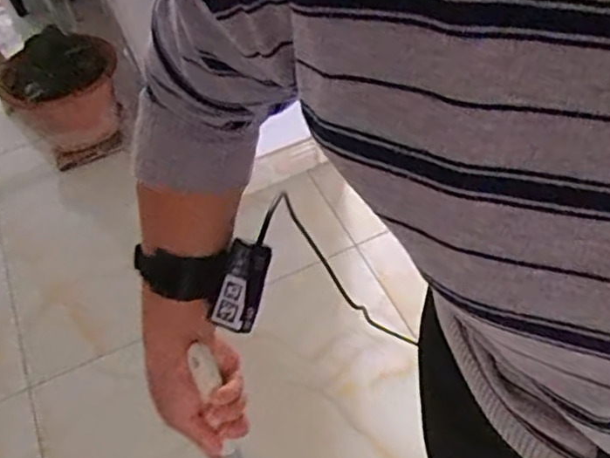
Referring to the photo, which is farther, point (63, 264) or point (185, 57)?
point (63, 264)

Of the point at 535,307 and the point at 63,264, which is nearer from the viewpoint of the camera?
the point at 535,307

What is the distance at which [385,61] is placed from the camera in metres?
0.240

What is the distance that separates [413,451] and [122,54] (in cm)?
122.3

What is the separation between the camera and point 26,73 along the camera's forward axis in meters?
1.760

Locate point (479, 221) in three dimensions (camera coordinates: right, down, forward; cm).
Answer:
(6.8, -0.3, 25.0)

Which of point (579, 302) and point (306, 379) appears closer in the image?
point (579, 302)

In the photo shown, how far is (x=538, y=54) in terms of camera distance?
209 mm

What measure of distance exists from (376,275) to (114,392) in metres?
0.622

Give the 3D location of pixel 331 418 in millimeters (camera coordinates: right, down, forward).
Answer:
(53, 375, 1306)

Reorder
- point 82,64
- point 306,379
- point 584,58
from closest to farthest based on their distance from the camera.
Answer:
point 584,58
point 306,379
point 82,64

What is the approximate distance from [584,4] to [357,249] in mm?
1372

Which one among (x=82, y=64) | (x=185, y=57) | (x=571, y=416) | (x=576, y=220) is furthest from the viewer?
(x=82, y=64)

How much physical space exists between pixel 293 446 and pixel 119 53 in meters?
1.107

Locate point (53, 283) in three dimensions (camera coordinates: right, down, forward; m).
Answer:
(-0.566, 0.121, 1.505)

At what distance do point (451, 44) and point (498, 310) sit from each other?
4.40 inches

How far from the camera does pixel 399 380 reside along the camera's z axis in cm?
138.4

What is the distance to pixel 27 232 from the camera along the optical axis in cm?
160.8

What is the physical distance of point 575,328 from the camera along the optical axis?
0.252m

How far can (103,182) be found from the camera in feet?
5.401

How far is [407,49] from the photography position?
0.232 m

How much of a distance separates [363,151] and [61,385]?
128.6cm

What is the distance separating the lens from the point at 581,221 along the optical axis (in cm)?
23.2
